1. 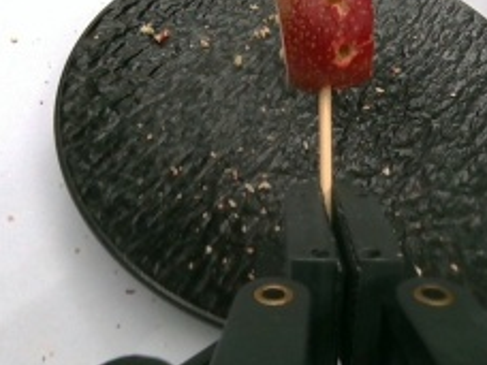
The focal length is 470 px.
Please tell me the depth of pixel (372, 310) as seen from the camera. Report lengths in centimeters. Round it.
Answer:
approx. 8 centimetres
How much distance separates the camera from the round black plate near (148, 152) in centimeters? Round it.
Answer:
approx. 18 centimetres
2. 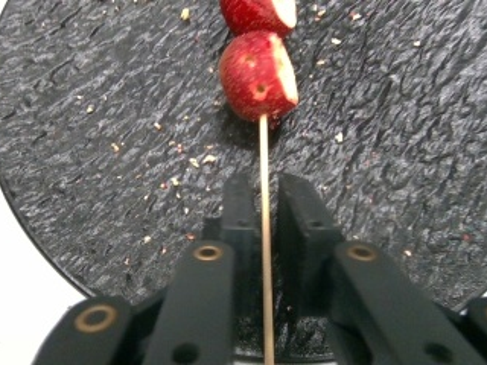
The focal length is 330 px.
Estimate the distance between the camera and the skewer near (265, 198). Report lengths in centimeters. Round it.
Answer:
approx. 10 centimetres
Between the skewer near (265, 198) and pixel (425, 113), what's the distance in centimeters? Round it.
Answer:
approx. 8 centimetres
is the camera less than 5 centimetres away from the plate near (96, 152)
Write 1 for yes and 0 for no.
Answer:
0
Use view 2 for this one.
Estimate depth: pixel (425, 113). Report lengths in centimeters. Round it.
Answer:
approx. 13 centimetres
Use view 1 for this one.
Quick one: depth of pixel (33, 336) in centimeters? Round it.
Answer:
approx. 15 centimetres
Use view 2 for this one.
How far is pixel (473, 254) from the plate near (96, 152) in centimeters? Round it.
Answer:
approx. 13 centimetres
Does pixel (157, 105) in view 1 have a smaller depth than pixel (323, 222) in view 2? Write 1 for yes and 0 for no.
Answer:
0
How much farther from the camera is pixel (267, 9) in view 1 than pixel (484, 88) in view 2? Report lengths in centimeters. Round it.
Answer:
10 centimetres
